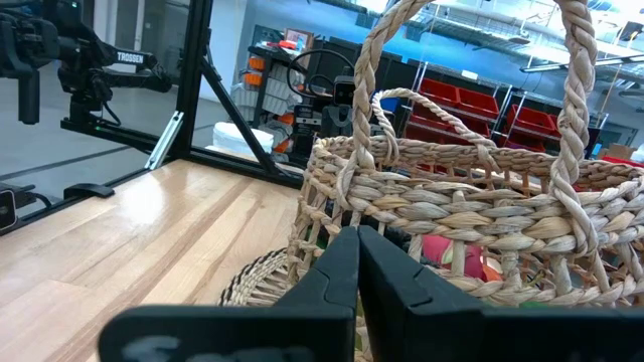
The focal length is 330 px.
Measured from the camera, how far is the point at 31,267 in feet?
1.058

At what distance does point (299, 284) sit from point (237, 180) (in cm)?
67.5

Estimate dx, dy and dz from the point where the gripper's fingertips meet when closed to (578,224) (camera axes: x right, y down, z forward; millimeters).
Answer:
(115, 2, 50)

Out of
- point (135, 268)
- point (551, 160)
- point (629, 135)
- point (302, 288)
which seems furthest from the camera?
point (629, 135)

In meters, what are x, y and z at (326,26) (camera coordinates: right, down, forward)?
(0.040, -2.241, 4.654)

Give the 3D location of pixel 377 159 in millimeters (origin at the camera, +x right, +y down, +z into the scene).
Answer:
(68, -29, 408)

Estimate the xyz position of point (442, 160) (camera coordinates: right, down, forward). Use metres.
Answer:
(0.147, -0.028, 0.404)

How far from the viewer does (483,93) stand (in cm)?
409.3

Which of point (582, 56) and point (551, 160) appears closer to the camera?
point (582, 56)

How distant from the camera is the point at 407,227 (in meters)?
0.180

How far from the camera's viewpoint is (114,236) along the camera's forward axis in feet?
1.336

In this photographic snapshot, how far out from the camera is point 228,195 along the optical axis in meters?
0.624

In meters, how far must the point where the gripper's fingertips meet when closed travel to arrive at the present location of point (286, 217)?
0.496

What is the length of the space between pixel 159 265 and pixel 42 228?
0.152 metres

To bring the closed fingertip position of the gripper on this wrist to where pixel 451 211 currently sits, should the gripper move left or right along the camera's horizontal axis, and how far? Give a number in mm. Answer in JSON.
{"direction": "right", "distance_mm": 57}

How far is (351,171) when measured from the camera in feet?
0.674

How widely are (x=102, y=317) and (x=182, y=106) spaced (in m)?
0.522

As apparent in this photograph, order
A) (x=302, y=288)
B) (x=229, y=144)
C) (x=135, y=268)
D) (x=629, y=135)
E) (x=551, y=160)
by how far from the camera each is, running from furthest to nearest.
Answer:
(x=629, y=135), (x=229, y=144), (x=135, y=268), (x=551, y=160), (x=302, y=288)

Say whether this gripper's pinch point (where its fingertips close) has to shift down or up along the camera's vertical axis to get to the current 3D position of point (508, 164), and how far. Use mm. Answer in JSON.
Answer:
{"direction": "up", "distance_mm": 39}

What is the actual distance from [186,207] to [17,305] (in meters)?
0.262

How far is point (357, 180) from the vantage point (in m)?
0.203

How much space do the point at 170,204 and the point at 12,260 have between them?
0.216 metres

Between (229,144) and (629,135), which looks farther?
(629,135)

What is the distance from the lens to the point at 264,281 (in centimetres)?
39.3

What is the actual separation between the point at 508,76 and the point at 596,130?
1.282m

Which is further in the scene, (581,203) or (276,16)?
(276,16)

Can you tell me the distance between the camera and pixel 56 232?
385 millimetres
